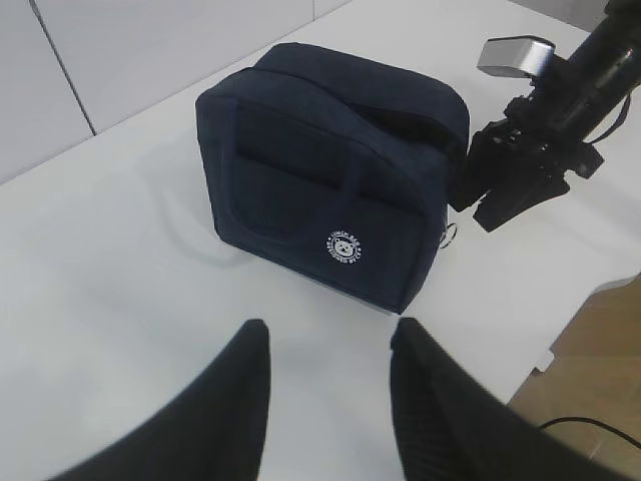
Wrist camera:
Which one is deeper in the image, the bag at 331,180 or point 509,88? point 509,88
What's the as-the-crow-flies distance from point 167,278 to the bag at 331,180 (m)? 0.228 meters
Is it point 636,297 or point 526,297 that's farther from the camera? point 636,297
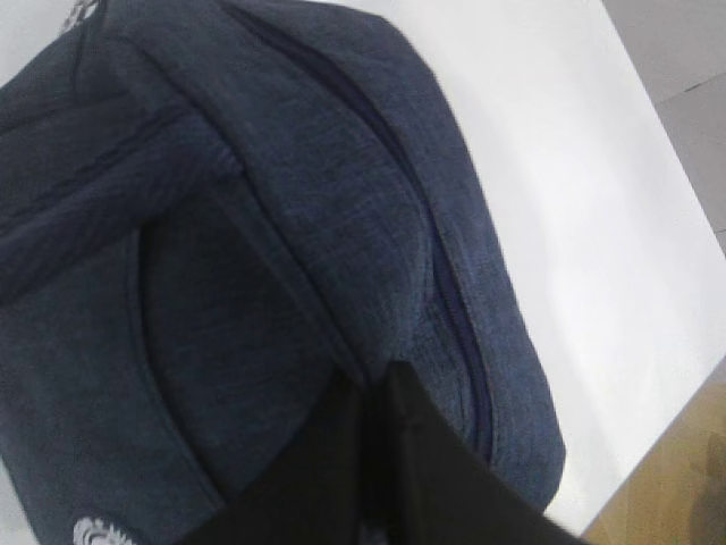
What's the as-the-crow-flies distance from point 237,504 to point 608,38 (m)? 0.722 meters
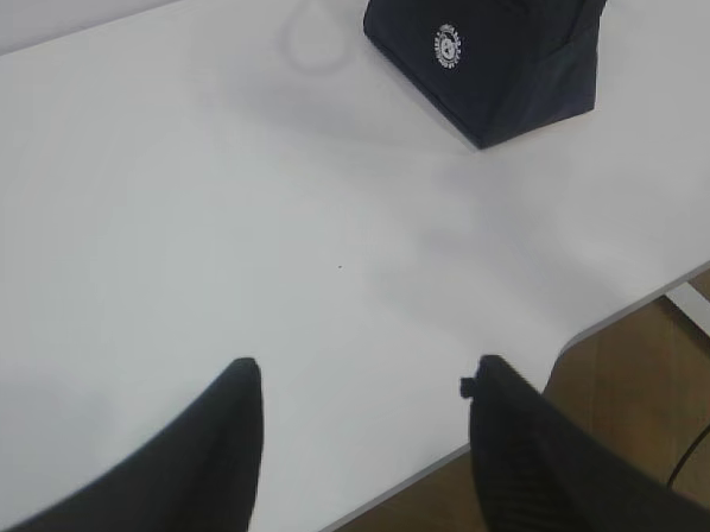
What's the as-the-crow-flies distance from the bag at 498,62 to point 504,211 (m)? 0.116 meters
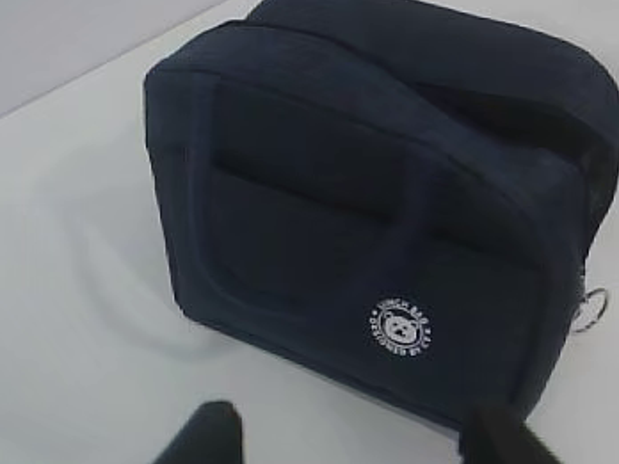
What's the as-the-crow-flies distance from the bag at 372,189 to point 184,329 (m)? 0.209 meters
